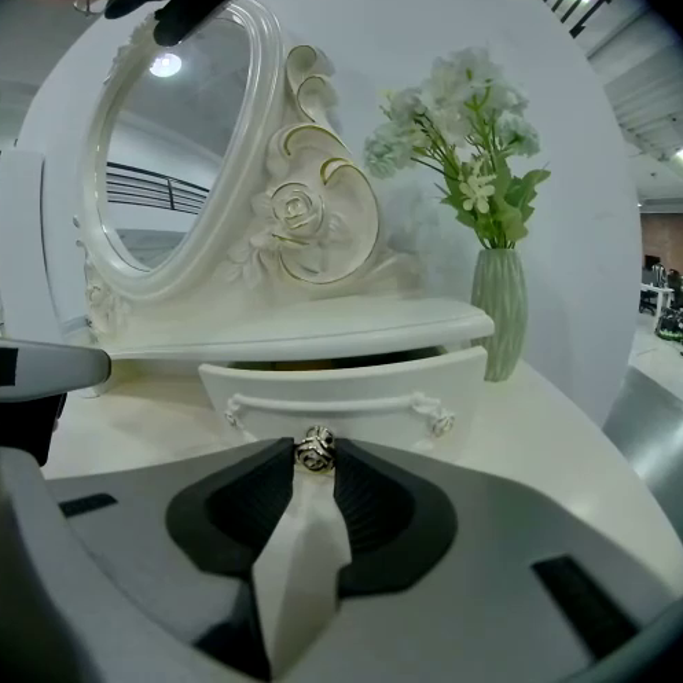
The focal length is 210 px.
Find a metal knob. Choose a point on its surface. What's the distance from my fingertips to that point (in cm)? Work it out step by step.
Where the fingertips would meet: pixel (301, 431), depth ≈ 10.7 cm
Metal knob: pixel (314, 448), depth ≈ 8.0 cm
Ahead = object depth - fingertip depth = 8.0 - 10.7 = -2.7 cm
Right of the fingertips ≈ 0.7 cm
Down from the fingertips ≈ -0.5 cm
Total distance = sqrt(ahead^2 + right^2 + down^2) = sqrt((-2.7)^2 + 0.7^2 + (-0.5)^2) = 2.8 cm
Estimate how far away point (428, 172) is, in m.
0.20
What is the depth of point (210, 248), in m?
0.23
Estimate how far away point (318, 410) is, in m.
0.09
